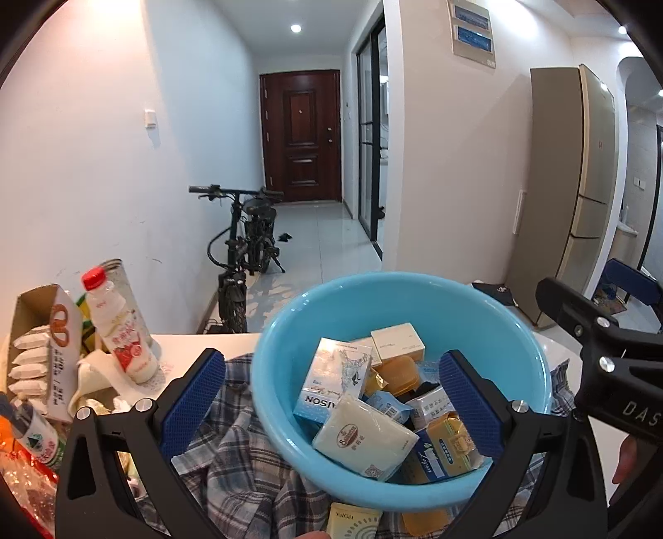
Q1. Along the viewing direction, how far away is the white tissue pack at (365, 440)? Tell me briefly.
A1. It's 6.6 inches away.

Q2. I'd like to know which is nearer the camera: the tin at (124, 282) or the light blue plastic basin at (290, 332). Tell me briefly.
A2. It's the light blue plastic basin.

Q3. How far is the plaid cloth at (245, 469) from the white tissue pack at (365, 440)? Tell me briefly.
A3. It comes to 5.7 inches.

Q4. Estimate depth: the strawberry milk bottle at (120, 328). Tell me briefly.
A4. It's 10.2 inches away.

